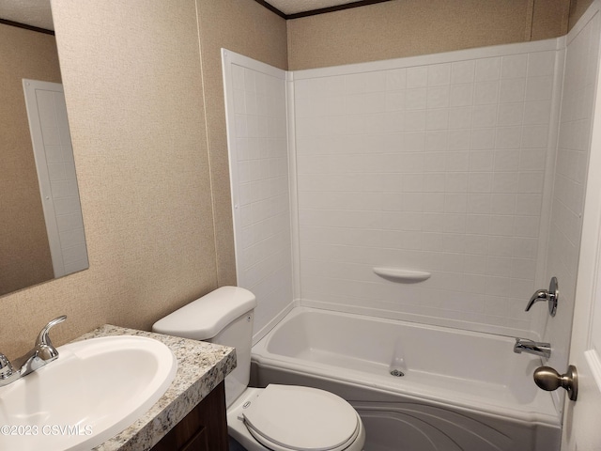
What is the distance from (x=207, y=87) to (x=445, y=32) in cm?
131

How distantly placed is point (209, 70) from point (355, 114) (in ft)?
3.14

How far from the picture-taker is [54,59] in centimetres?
117

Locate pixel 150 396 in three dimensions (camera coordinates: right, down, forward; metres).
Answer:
(-0.34, 0.39, 0.92)

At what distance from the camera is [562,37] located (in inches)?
76.3

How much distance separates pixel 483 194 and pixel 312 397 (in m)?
1.42

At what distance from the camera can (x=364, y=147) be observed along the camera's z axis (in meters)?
2.43

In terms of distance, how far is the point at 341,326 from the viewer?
8.71 ft

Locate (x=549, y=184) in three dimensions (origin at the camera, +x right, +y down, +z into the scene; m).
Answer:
(1.29, -0.21, 2.07)

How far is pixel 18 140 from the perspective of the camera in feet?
3.60

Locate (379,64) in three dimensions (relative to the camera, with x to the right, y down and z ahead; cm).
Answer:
(46, -93, 230)

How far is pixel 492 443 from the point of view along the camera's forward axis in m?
1.69

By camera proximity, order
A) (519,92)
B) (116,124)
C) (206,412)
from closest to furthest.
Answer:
(206,412), (116,124), (519,92)

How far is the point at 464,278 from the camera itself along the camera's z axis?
7.74 feet

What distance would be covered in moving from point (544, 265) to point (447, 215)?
1.84 feet

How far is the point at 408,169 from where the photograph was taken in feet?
7.72

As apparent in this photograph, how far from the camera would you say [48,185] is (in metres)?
1.17

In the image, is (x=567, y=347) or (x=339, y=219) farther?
(x=339, y=219)

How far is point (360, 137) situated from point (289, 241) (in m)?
0.82

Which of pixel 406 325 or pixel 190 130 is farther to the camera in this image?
pixel 406 325

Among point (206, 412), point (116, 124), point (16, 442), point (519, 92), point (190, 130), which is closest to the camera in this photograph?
point (16, 442)

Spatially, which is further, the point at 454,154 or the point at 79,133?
the point at 454,154

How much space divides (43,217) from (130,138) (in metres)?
0.41
